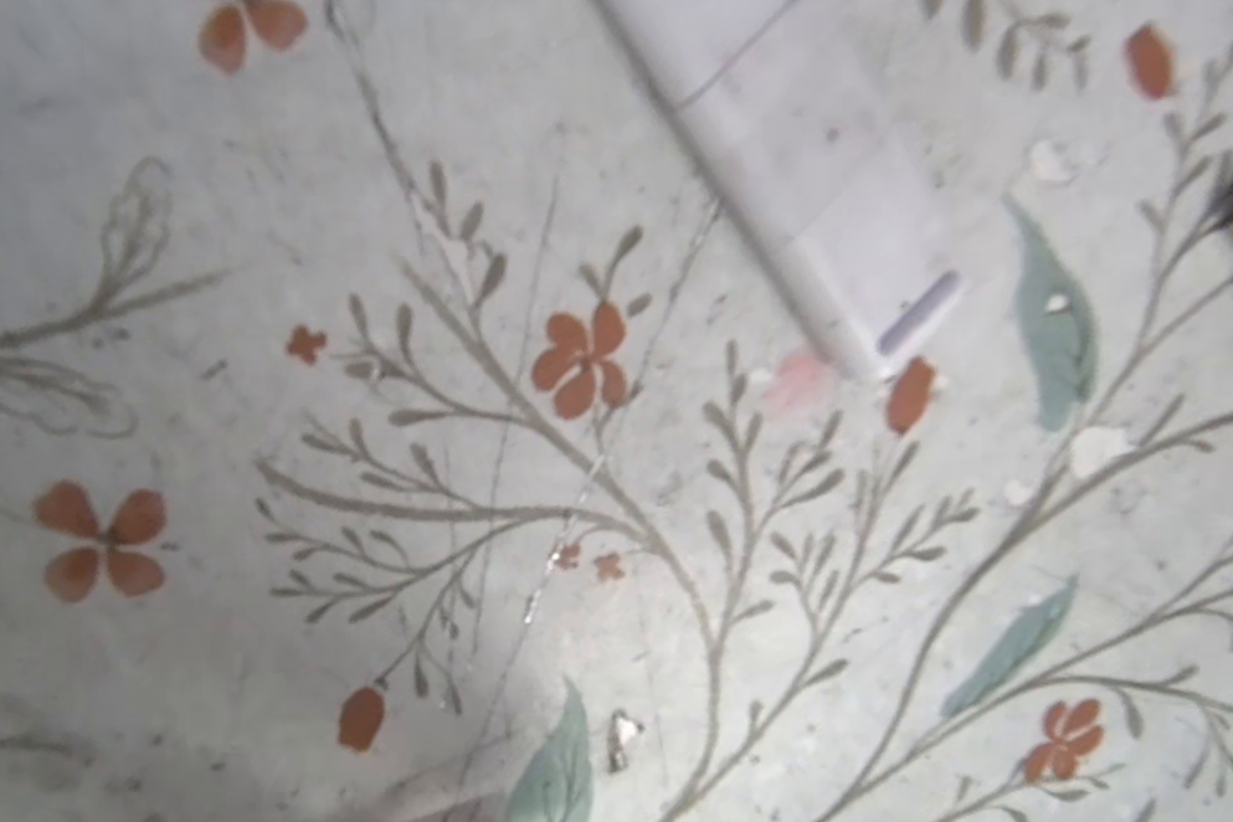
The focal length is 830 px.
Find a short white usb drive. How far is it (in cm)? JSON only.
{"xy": [731, 29], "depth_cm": 9.3}
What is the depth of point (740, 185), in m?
0.097
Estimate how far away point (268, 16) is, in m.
0.083
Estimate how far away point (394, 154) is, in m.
0.089
